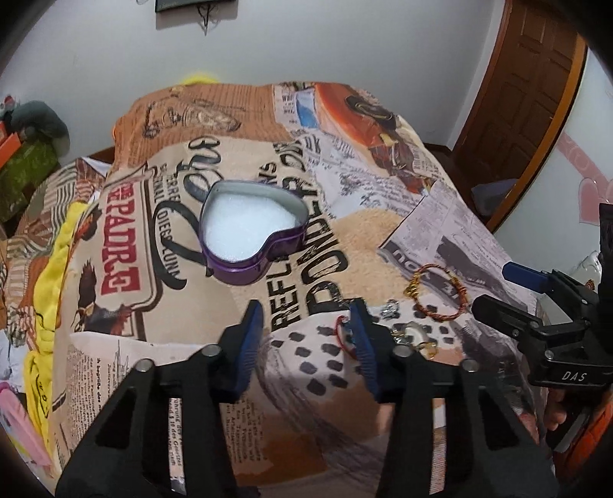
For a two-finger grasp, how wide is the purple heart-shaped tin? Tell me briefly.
Close to 9.5 centimetres.
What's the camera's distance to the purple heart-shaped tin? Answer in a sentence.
I'd estimate 19.4 centimetres.
